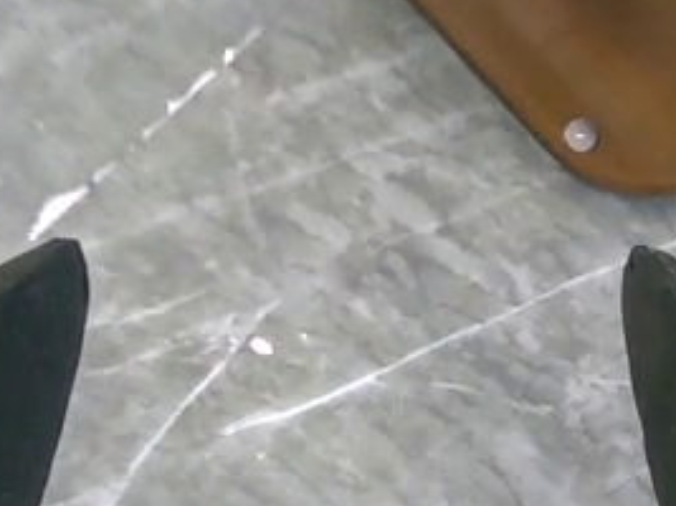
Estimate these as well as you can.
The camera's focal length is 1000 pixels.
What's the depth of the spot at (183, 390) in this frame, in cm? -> roughly 36.3 centimetres
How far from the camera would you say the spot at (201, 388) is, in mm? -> roughly 363 millimetres
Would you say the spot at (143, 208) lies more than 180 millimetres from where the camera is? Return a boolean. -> true
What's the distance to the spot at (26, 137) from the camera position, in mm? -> roughly 359 millimetres
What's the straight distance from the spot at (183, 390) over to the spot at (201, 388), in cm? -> roughly 0.6 centimetres
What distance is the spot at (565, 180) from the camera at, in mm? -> roughly 377 millimetres
